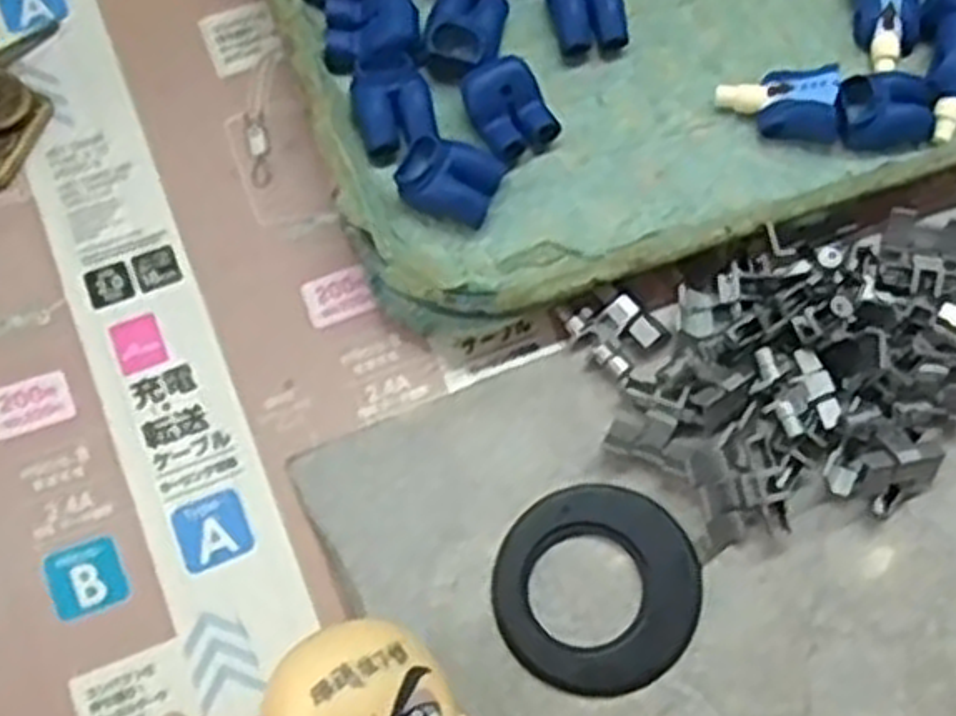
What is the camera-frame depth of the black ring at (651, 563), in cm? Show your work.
Opposite edges: (596, 483), (596, 699)
Actual span across the view ≈ 6.3 cm
Span in the image = 699 - 483 = 216 px
Focal length ≈ 1120 px
Distance = focal length * actual span / span in the image = 1120 * 6.3 / 216 = 32.7 cm
